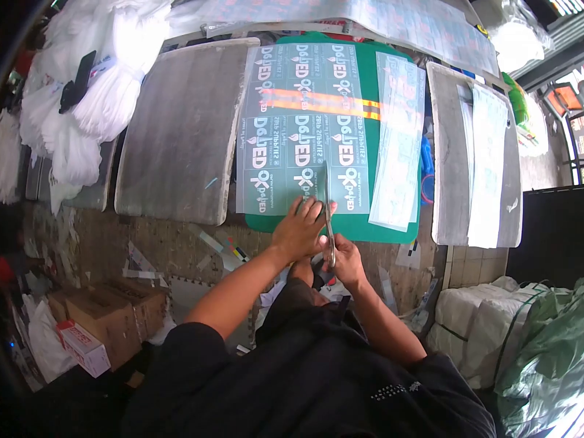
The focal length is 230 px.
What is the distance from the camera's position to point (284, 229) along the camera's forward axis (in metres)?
0.47

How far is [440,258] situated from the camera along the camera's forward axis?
1255mm

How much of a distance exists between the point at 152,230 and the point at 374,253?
1.49m

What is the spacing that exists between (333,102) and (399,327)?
50.8 centimetres

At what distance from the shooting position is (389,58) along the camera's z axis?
47.5cm

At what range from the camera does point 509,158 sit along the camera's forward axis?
0.45 m

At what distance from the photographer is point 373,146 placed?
48.0cm

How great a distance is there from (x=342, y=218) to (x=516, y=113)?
1.25m

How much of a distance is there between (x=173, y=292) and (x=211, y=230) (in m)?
0.52

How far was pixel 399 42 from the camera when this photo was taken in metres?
0.46

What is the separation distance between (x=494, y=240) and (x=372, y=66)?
2.024ft

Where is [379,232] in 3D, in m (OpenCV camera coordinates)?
(0.199, 0.031, 0.485)

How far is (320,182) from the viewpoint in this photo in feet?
1.60

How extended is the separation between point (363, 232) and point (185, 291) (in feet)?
4.17

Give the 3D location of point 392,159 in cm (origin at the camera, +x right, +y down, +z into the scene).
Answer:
(23.2, -14.0, 47.3)

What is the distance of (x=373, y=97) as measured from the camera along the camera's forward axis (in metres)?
0.48

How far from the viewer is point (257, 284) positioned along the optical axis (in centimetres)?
39.6

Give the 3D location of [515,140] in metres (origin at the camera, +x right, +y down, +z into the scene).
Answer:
(0.754, -0.274, 0.440)
